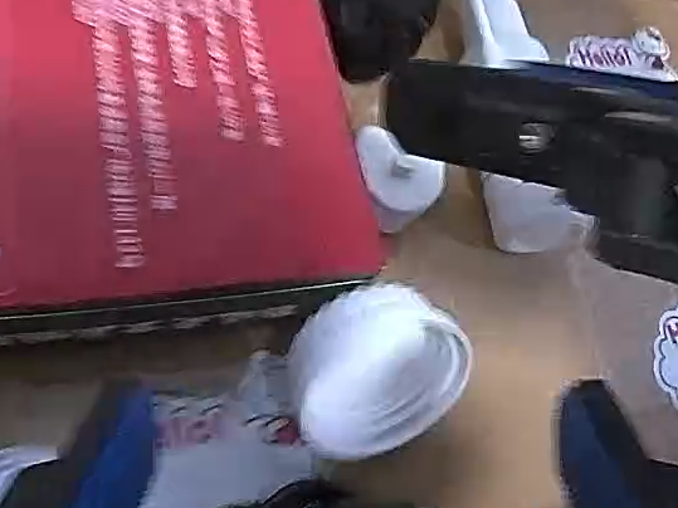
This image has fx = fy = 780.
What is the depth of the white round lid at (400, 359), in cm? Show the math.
Actual size ≈ 4.1 cm
Endpoints: (290, 403), (467, 334)
Size in the image = √((467 − 290)² + (403 − 334)²) = 190 px
Depth = focal length × actual size / size in the image = 780 × 4.1 / 190 = 16.8 cm
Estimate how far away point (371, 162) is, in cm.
20.2
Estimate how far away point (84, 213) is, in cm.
14.3
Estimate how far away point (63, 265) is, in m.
0.138
